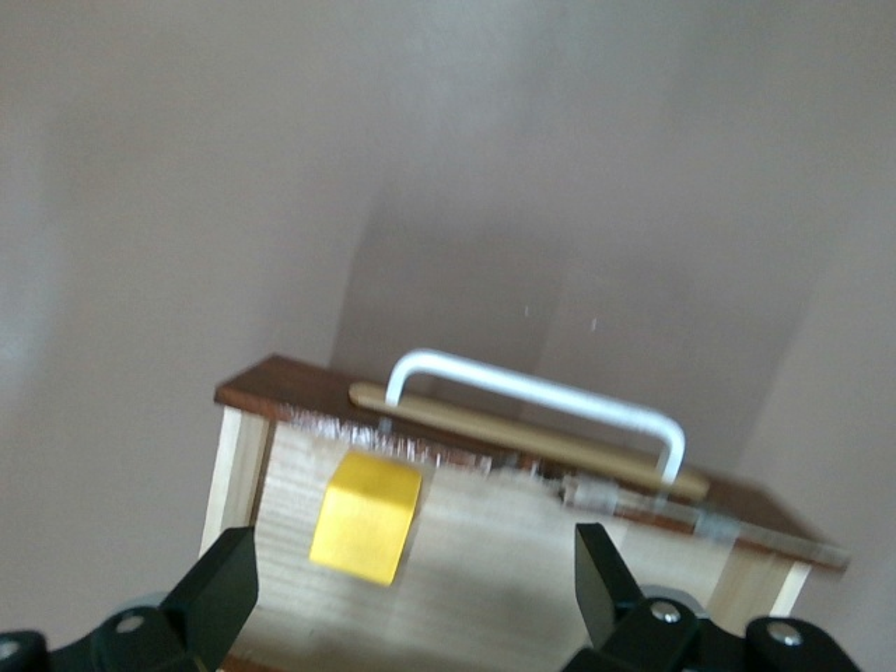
Query: Which of the white handle @ column 536, row 391 or the yellow block @ column 371, row 493 would a right-to-left scan of the image pass over first?
Result: the white handle
Query: If I want to set a napkin beside the white handle @ column 536, row 391 on the side away from the yellow block @ column 371, row 493, which side of the white handle @ column 536, row 391 is that in the image, right or left?
Result: right
Query: A scanner reads this picture one horizontal line at a time, beginning with the top line. Which of the white handle @ column 536, row 391 or the yellow block @ column 371, row 493 does it reach first?
Result: the white handle
